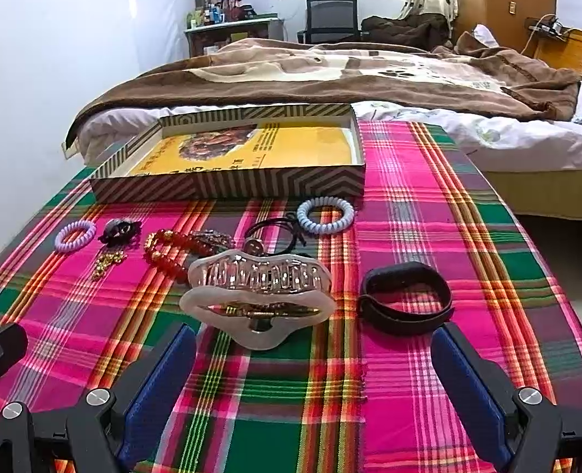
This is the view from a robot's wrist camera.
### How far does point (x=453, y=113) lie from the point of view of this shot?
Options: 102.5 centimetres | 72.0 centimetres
72.0 centimetres

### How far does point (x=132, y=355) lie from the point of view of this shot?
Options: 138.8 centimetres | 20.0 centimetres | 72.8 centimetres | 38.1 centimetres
20.0 centimetres

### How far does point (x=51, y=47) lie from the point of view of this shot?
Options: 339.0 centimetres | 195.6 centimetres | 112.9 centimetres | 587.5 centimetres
112.9 centimetres

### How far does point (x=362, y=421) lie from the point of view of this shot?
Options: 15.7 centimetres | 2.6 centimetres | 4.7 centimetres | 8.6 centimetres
15.7 centimetres

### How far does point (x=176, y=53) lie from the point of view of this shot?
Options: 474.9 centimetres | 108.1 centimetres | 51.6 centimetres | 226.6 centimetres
226.6 centimetres

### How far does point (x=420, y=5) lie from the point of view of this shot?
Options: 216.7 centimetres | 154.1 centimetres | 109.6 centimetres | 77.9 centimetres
216.7 centimetres

